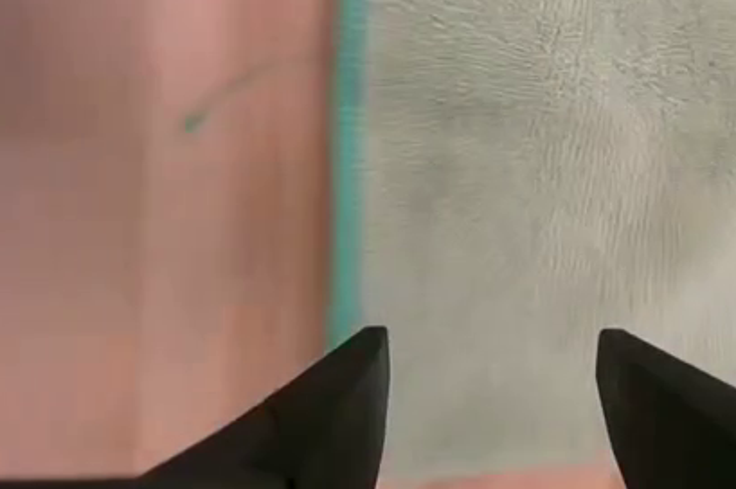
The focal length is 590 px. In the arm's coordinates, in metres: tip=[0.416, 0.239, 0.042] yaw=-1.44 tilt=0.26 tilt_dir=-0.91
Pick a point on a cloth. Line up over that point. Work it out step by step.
Cloth: at (697, 155)
Going straight down, the gripper lands at: (449, 280)
Error right in the image ≈ 0.073 m
Error up in the image ≈ 0.033 m
Image right, in the arm's axes = (cos(yaw), sin(yaw)) = (cos(-1.44), sin(-1.44)) = (0.130, -0.991)
Image up, in the arm's axes = (-sin(yaw), cos(yaw)) = (0.991, 0.130)
Move = error right × image right + error up × image up = 0.073 × (0.130, -0.991) + 0.033 × (0.991, 0.130) = (0.042, -0.068) m
Target = tip + move = (0.416, 0.239) + (0.042, -0.068) = (0.458, 0.171) m
Distance to move = √(0.042² + (-0.068)²) = 0.080 m
Lined up already (within 0.02 m)? 0.080 ≥ 0.02, so no
